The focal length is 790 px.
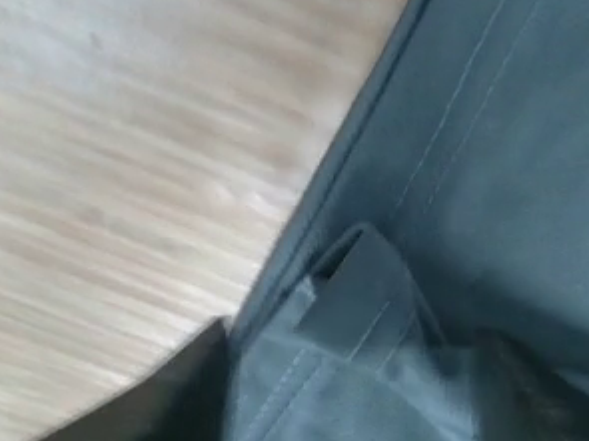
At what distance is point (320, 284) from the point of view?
169mm

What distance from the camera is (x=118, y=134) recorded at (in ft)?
0.574

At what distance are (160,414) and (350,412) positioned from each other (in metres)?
0.115

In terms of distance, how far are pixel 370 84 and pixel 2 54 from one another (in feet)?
0.251

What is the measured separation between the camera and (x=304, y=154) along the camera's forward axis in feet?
0.556

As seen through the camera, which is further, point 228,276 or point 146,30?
point 228,276

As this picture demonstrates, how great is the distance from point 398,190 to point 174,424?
87mm

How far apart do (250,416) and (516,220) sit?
92 millimetres

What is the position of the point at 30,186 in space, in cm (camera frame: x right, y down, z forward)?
(-6.0, -0.8, 18.7)

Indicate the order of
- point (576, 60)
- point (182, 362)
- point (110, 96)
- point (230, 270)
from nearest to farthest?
point (182, 362), point (576, 60), point (110, 96), point (230, 270)

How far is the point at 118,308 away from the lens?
20.3 cm

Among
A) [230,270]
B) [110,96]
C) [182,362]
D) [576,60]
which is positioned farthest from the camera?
[230,270]

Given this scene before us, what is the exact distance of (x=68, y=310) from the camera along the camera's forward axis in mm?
207

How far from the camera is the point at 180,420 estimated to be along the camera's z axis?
0.325 feet

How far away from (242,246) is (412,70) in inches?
2.33

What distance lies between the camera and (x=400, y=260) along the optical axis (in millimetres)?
166

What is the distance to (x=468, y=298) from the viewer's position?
7.19 inches

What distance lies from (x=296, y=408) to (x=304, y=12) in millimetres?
105

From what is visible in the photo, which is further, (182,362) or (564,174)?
(564,174)

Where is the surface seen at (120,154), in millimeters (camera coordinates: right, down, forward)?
(-38, -14, 178)

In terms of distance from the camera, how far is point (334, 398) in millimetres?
203

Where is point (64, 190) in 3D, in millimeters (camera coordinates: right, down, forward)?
(-52, -7, 186)

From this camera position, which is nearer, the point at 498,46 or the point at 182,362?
the point at 182,362
